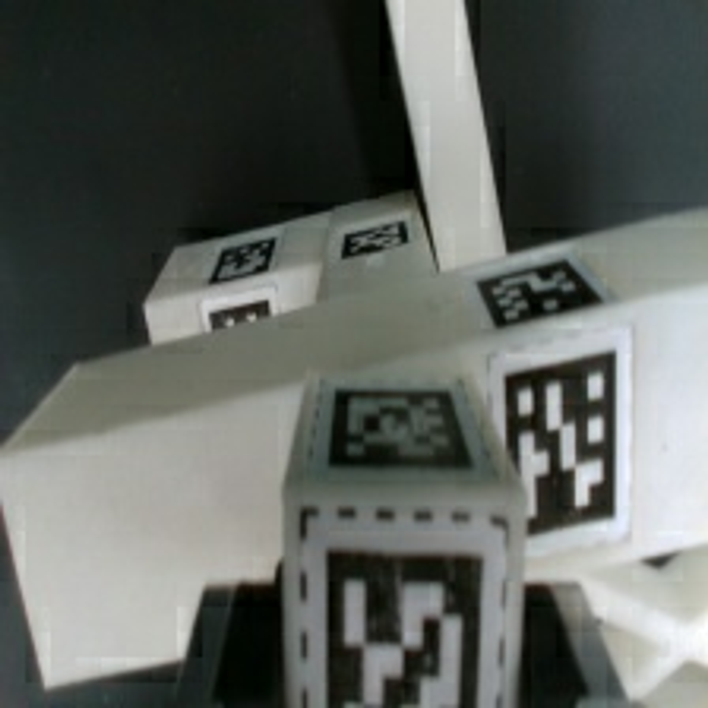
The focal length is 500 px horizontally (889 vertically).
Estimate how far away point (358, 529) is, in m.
0.06
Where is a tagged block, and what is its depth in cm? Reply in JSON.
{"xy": [402, 523], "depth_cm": 6.3}
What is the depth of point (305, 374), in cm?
10.2
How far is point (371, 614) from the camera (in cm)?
6.5
